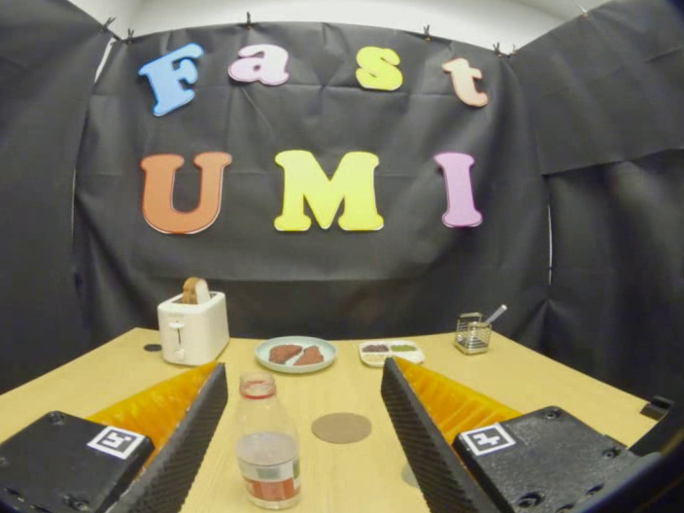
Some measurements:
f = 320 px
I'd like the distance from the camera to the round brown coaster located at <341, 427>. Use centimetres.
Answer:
44.3 centimetres
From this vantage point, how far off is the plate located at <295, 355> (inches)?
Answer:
28.8 inches
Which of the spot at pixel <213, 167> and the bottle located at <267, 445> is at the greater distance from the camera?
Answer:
the spot at pixel <213, 167>
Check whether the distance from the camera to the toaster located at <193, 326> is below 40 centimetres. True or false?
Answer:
false
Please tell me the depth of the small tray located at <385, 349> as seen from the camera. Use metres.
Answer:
0.773 metres
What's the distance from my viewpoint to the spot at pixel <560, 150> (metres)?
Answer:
0.959 metres
